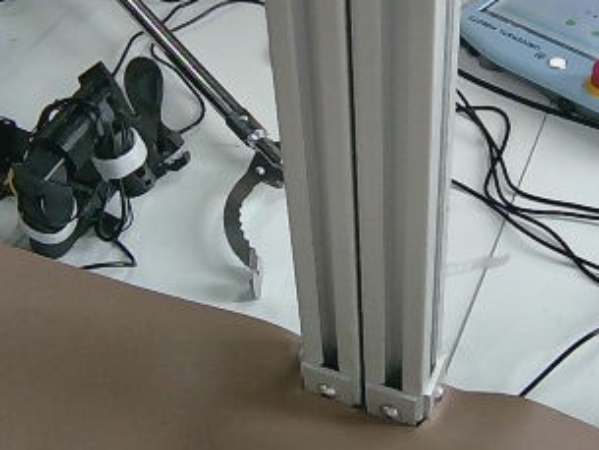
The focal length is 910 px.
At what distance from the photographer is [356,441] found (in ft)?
1.452

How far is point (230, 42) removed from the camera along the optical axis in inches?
34.48

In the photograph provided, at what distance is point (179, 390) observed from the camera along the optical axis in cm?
47.3

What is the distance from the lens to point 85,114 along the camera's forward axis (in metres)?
0.618

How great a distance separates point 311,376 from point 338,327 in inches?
1.85

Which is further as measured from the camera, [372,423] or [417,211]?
[372,423]

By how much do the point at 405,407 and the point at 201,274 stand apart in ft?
0.855

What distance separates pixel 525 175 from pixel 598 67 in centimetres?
11.0

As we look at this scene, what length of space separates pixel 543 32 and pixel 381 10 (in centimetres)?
55.3

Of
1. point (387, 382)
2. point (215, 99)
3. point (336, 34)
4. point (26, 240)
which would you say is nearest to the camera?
point (336, 34)

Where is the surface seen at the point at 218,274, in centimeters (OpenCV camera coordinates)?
(-5.7, 3.5, 66.1)

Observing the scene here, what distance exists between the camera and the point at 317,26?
306 mm

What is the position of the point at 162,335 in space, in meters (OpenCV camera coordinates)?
(-0.073, 0.059, 0.498)

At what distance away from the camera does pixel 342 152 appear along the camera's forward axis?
33.9 cm

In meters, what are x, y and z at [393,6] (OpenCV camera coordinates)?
(0.030, -0.071, 0.289)

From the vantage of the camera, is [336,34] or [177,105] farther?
[177,105]

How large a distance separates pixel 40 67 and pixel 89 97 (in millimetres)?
263

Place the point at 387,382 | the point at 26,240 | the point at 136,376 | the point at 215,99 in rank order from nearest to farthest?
1. the point at 387,382
2. the point at 136,376
3. the point at 26,240
4. the point at 215,99

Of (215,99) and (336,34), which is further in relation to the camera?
(215,99)

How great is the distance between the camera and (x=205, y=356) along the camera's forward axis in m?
0.485

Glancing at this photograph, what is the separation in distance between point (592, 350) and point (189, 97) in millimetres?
414

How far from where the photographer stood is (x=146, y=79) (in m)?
0.779

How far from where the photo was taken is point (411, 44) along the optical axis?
0.961 ft
